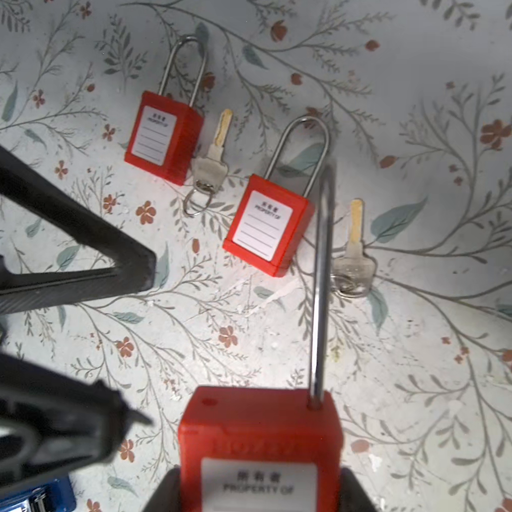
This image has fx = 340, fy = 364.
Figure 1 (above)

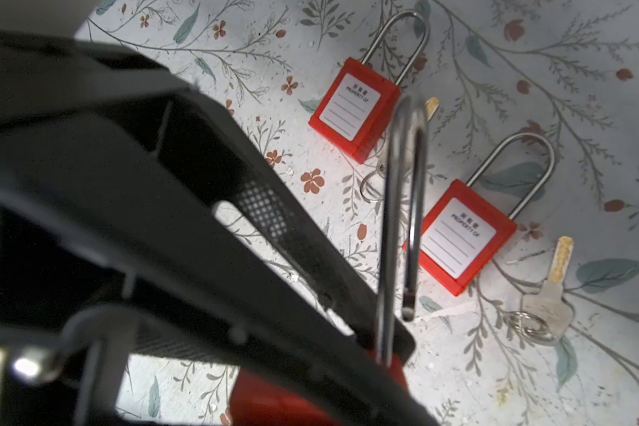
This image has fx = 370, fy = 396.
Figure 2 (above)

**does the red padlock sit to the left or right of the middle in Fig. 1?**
Left

